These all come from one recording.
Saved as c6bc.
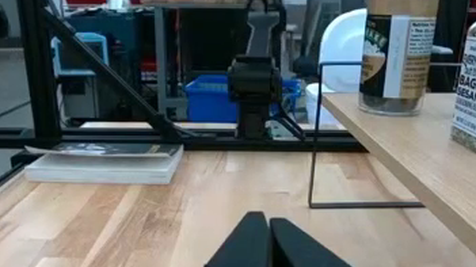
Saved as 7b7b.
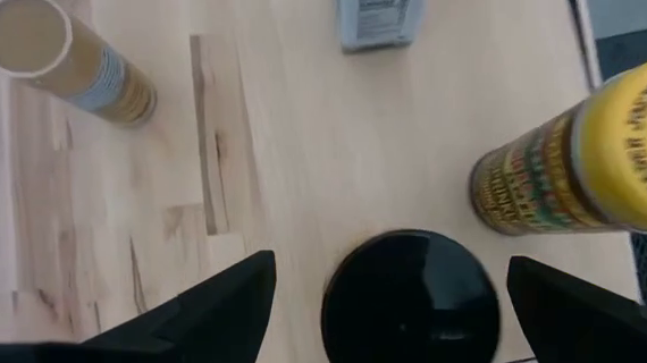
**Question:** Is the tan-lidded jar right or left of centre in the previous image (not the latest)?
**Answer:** right

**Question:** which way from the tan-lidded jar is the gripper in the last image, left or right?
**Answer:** right

